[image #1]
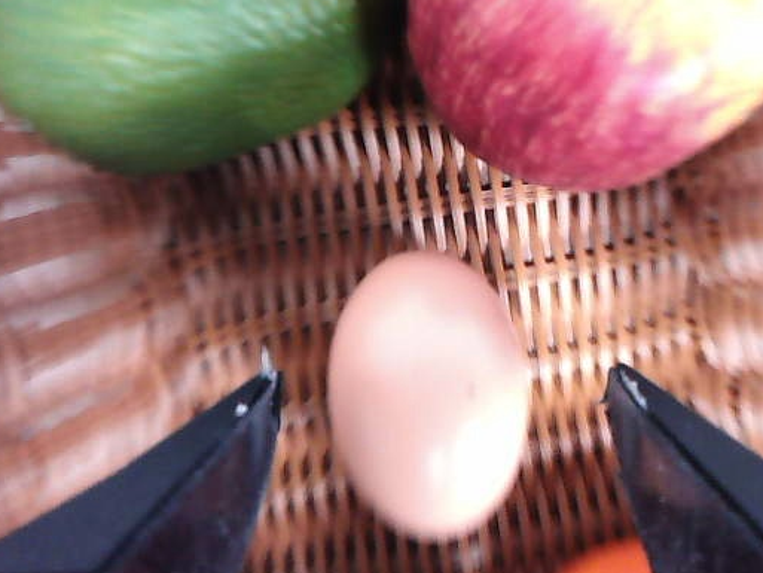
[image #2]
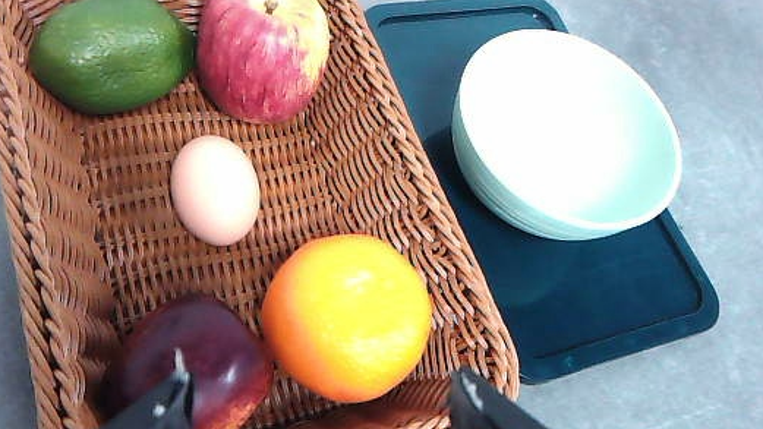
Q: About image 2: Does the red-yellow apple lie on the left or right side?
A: Left
